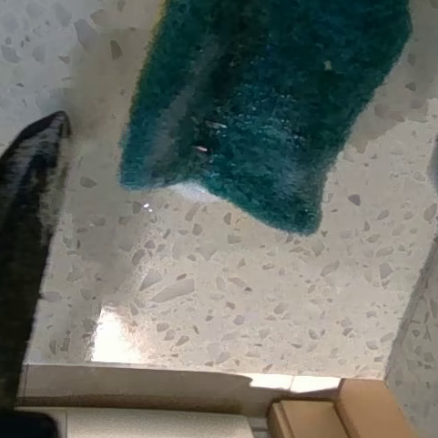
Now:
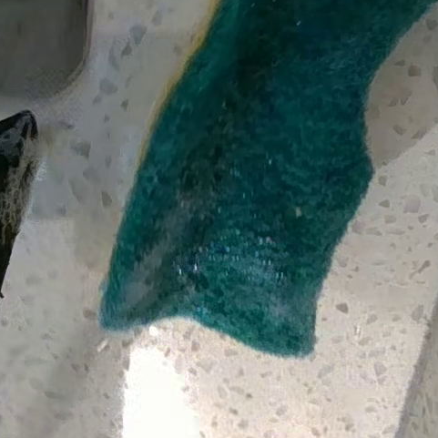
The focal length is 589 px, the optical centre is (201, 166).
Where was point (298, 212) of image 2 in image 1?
[327, 66]
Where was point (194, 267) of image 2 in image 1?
[208, 124]
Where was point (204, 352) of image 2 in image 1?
[205, 237]
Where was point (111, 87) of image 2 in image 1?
out of view
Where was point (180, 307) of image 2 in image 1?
[190, 169]
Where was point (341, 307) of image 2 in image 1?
[353, 198]
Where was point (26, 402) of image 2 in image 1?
hidden
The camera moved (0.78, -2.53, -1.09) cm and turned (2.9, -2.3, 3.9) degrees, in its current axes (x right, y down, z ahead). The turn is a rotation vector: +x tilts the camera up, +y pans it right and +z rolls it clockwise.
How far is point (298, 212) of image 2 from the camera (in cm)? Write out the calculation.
In image 1: (327, 66)
Lens distortion: small
Corrected for the turn = (327, 66) rotated by (-2.9, 2.3, -3.9) degrees = (345, 87)
Disparity in y = 87 - 212 = -125 px
Pixels from centre = 87 - 166 = -79 px
Depth = (focal length * move down - pixels from centre * move ahead) / disparity = (589 * (-2.53) - (-79) * (-1.09)) / (-125) = (-1490.17 - 86.11) / (-125) = -1576.28 / (-125) = 12.6 cm
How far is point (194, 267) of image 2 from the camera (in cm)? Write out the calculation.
In image 1: (208, 124)
Lens distortion: small
Corrected for the turn = (208, 124) rotated by (-2.9, 2.3, -3.9) degrees = (230, 153)
Disparity in y = 153 - 267 = -114 px
Pixels from centre = 153 - 166 = -13 px
Depth = (focal length * move down - pixels from centre * move ahead) / disparity = (589 * (-2.53) - (-13) * (-1.09)) / (-114) = (-1490.17 - 14.17) / (-114) = -1504.34 / (-114) = 13.2 cm
